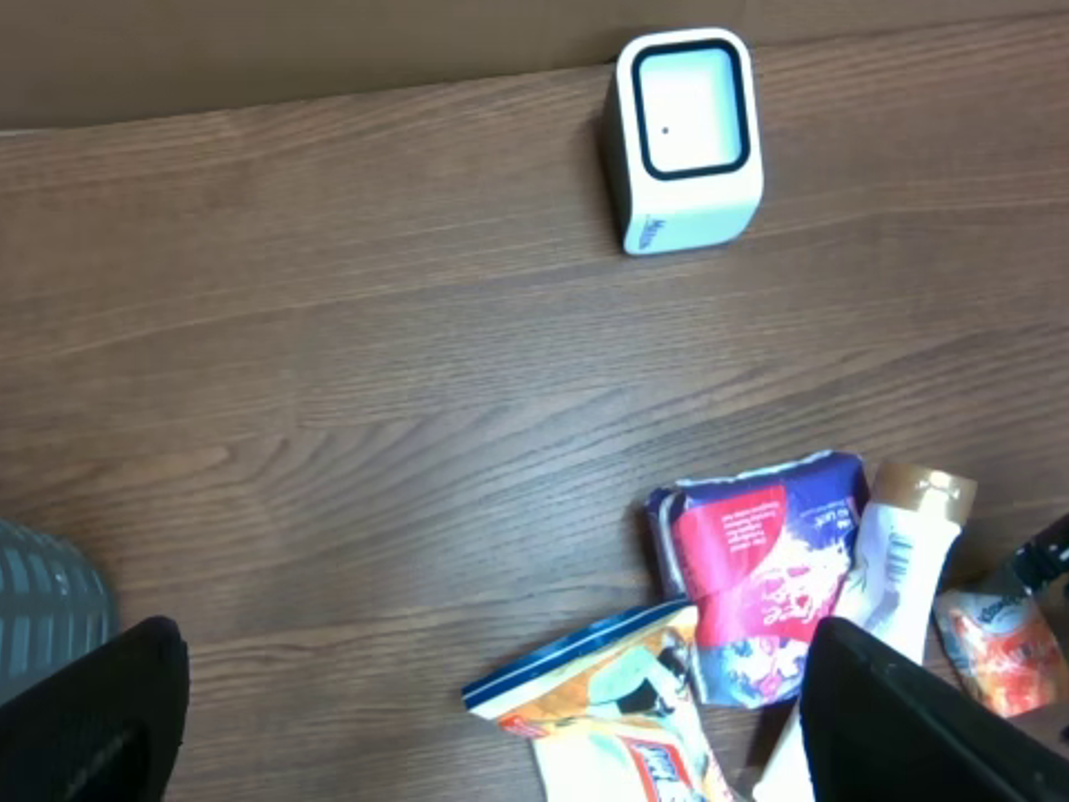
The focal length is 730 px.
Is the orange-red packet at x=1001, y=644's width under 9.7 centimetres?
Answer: yep
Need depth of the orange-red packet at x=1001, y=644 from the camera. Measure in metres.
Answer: 0.439 metres
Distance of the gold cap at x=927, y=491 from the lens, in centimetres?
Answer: 38.6 centimetres
